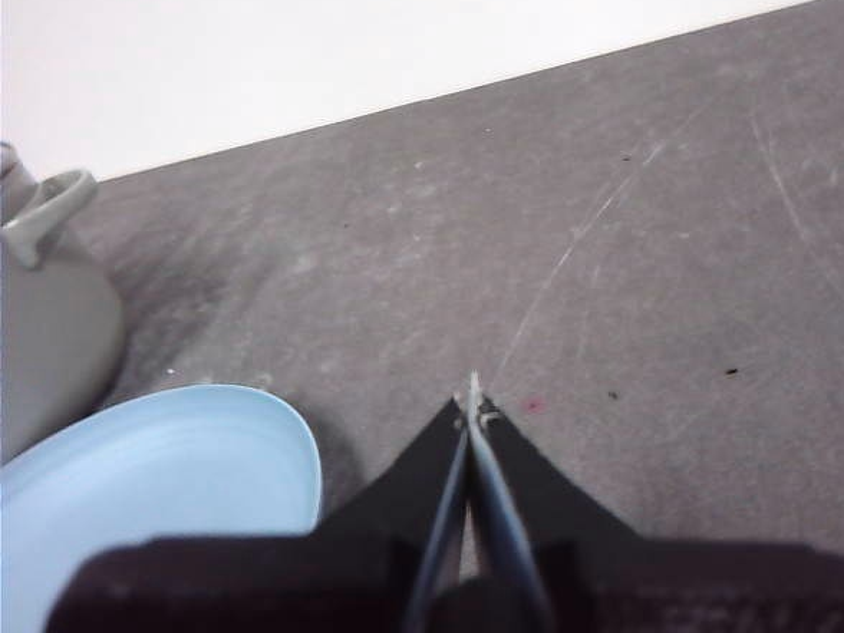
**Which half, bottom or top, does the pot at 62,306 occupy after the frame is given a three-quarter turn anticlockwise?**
Top

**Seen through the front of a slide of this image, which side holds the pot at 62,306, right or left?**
Left

